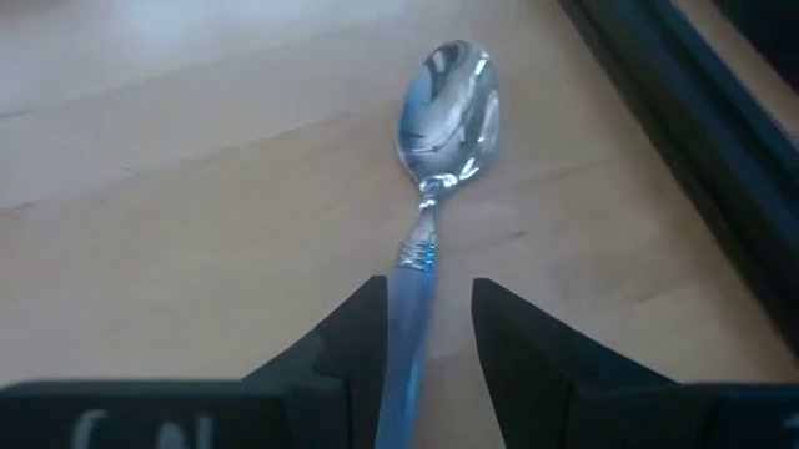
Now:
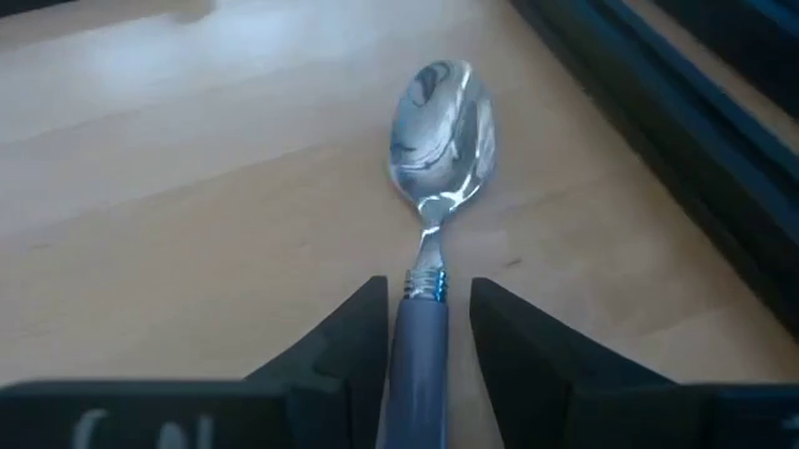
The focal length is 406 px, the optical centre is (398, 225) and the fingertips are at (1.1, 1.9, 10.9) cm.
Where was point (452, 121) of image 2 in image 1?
[462, 108]
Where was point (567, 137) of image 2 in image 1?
[580, 116]
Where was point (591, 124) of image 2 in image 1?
[605, 103]
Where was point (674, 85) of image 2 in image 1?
[688, 74]
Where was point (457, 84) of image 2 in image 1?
[471, 70]
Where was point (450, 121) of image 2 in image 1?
[460, 107]
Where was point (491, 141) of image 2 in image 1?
[496, 127]
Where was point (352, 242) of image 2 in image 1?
[358, 214]
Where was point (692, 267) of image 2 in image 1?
[683, 244]
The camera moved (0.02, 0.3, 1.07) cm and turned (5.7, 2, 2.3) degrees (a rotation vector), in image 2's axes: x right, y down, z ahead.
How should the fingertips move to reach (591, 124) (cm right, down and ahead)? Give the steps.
Match in image 1: (605, 103)
Lens distortion: small
Without the rotation = (605, 103) rotated by (-5.7, -2, -2.3) degrees = (579, 140)
Shift in y = 140 - 124 = 16 px
Pixels from centre = 140 - 225 = -85 px
Depth = (focal length * move down - pixels from centre * move ahead) / shift = (406 * 0.3 - (-85) * 1.07) / 16 = (121.8 - (-90.95)) / 16 = 212.75 / 16 = 13.3 cm
Right of the camera = (x - centre x) * depth / focal length = (591 - 398) * 13.3 / 406 = 6.3 cm
Down from the camera = (y - centre y) * depth / focal length = (124 - 225) * 13.3 / 406 = -3.3 cm
Offset = (right, down, depth) - fingertips = (6.3, -3.3, 13.3) - (1.1, 1.9, 10.9) = (5.2, -5.2, 2.4) cm
If I closed now, would that point be between the fingertips? no
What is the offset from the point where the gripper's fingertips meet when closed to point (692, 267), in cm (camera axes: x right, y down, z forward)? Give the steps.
Match in image 1: (683, 244)
Lens distortion: small
Without the rotation = (683, 244) rotated by (-5.7, -2, -2.3) degrees = (666, 273)
Shift in x = 666 - 692 = -26 px
Pixels from centre = 666 - 398 = 268 px
Depth = (focal length * move right - pixels from centre * move ahead) / shift = (406 * 0.02 - 268 * 1.07) / (-26) = (8.12 - 286.76) / (-26) = -278.64 / (-26) = 10.7 cm
Right of the camera = (x - centre x) * depth / focal length = (692 - 398) * 10.7 / 406 = 7.7 cm
Down from the camera = (y - centre y) * depth / focal length = (267 - 225) * 10.7 / 406 = 1.1 cm
Offset = (right, down, depth) - fingertips = (7.7, 1.1, 10.7) - (1.1, 1.9, 10.9) = (6.6, -0.8, -0.2) cm
If I closed now, would that point be between the fingertips? no
